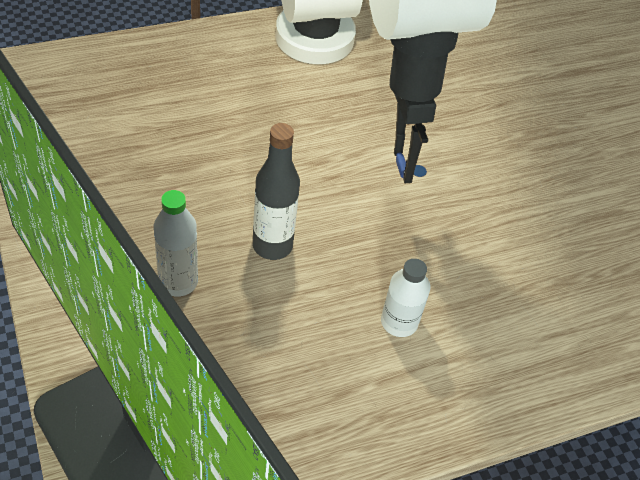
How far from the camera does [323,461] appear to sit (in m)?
1.085

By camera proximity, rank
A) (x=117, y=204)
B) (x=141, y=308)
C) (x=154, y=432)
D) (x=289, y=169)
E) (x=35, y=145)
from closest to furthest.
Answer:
(x=141, y=308)
(x=35, y=145)
(x=154, y=432)
(x=289, y=169)
(x=117, y=204)

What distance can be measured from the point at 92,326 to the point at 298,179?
36.2 centimetres

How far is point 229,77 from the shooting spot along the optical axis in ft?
4.934

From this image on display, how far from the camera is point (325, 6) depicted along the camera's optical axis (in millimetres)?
1465

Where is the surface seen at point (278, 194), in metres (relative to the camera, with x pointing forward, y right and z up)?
(1.161, -0.055, 0.060)

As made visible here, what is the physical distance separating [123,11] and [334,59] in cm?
152.1

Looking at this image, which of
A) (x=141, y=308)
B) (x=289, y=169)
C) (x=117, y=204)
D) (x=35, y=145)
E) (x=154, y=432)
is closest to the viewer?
(x=141, y=308)

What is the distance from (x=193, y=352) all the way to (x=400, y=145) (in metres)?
0.667

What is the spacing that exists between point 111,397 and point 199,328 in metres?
0.152

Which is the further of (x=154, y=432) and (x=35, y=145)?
(x=154, y=432)

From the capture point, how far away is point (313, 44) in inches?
60.02

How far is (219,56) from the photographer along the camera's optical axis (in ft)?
5.037

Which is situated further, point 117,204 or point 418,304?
point 117,204

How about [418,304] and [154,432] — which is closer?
[154,432]

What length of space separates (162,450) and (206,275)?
1.256 ft

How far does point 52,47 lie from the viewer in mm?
1509

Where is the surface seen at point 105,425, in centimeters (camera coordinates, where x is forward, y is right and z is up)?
(107.7, -26.3, -22.8)

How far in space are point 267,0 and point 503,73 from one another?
5.083 feet

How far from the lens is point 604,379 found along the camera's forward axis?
47.13 inches

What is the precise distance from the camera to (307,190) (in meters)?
1.360

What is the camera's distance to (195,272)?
3.941 ft

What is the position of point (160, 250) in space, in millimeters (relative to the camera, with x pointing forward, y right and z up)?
(1145, -208, -14)
